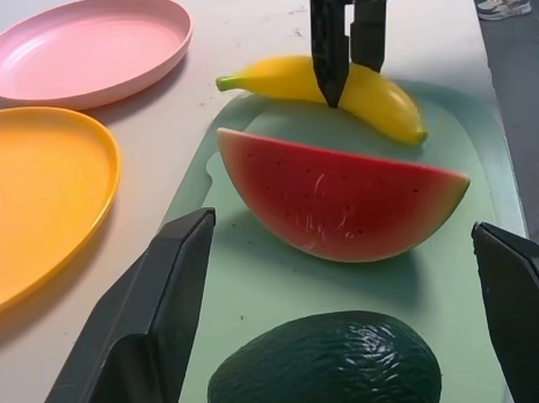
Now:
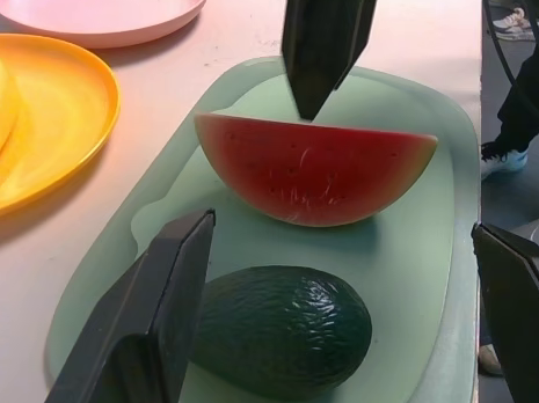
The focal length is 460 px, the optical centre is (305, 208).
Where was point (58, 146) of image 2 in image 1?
[64, 217]
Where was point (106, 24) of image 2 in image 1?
[94, 82]
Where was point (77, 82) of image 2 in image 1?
[73, 147]
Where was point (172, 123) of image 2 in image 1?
[177, 171]
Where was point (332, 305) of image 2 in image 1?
[391, 353]
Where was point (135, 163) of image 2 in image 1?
[145, 221]
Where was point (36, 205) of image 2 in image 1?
[50, 285]
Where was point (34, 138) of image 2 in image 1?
[38, 213]
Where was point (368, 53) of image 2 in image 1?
hidden
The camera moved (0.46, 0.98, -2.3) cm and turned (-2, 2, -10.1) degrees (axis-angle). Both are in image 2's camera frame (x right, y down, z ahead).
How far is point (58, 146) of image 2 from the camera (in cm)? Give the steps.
Same point in image 1: (64, 217)
Lens distortion: small
Without the rotation = (64, 217) rotated by (2, -2, 10.1) degrees = (46, 156)
Parallax in x = 46 - 58 = -12 px
Pixels from centre = 46 - 305 = -259 px
Depth = (focal length * move right - pixels from centre * move ahead) / parallax = (460 * 0.46 - (-259) * (-2.3)) / (-12) = (211.6 - 595.7) / (-12) = -384.1 / (-12) = 32.0 cm
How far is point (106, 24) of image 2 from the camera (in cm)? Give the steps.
Same point in image 1: (94, 82)
Lens distortion: small
Without the rotation = (94, 82) rotated by (2, -2, 10.1) degrees = (99, 25)
Parallax in x = 99 - 106 = -7 px, too small to triangulate
Depth ≈ 42.6 cm
